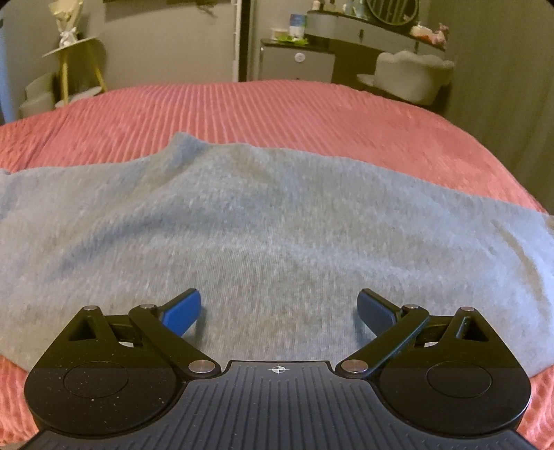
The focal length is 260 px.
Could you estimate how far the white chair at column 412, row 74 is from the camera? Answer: 101.7 cm
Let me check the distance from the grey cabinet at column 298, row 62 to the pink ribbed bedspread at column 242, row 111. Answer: 110.4 cm
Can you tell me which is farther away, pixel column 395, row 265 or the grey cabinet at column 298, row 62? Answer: the grey cabinet at column 298, row 62
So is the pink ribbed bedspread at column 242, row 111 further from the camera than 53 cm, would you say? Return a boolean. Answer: false
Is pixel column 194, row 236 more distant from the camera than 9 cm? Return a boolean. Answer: true
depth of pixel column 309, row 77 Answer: 125.0 cm
